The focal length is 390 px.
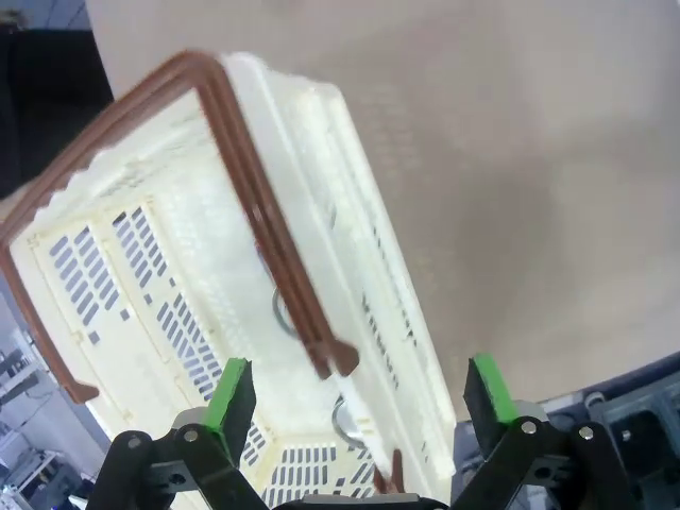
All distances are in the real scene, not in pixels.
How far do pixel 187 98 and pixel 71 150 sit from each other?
74 millimetres

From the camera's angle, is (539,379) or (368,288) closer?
(368,288)

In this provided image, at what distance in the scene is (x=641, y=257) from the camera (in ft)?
0.948

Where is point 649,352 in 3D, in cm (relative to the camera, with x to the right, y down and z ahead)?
(34.1, 9.8, 31.5)

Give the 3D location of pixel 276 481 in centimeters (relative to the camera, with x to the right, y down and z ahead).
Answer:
(-7.3, 26.0, 40.4)

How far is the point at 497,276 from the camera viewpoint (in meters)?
0.336

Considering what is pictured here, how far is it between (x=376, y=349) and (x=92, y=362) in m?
0.240

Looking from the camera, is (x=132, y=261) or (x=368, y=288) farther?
(x=132, y=261)

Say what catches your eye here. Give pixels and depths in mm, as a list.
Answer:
- basket [160, 266]: 390 mm

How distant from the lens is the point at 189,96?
0.486 ft

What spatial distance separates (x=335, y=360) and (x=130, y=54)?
0.402 m

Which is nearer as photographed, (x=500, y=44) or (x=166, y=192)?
(x=500, y=44)

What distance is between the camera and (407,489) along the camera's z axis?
7.97 inches

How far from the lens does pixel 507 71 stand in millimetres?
271

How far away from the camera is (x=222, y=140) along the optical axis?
0.456ft

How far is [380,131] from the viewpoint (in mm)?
317

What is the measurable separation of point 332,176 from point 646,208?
29.1 cm

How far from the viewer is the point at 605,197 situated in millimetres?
283
